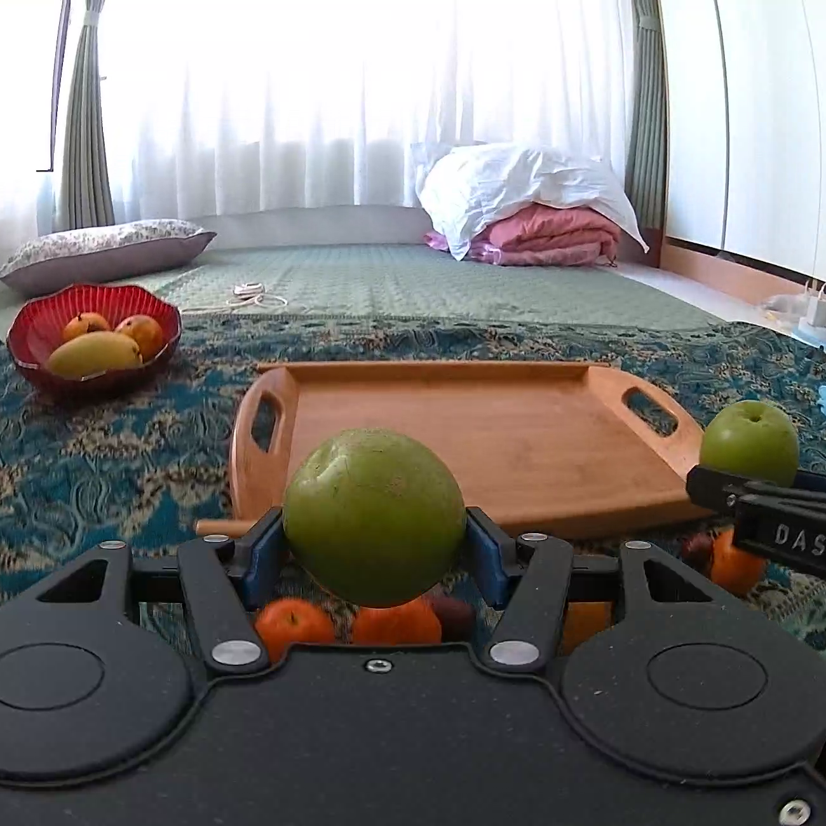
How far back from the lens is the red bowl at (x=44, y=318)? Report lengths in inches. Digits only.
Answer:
18.9
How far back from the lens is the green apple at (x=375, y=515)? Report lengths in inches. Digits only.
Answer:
4.7
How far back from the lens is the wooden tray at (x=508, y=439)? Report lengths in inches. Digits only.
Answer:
14.7
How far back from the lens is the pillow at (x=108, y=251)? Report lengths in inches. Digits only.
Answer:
45.0
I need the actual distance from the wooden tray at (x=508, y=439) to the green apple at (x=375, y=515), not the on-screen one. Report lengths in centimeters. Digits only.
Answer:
27.4
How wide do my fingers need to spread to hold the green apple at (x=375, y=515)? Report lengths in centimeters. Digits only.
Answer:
5.0
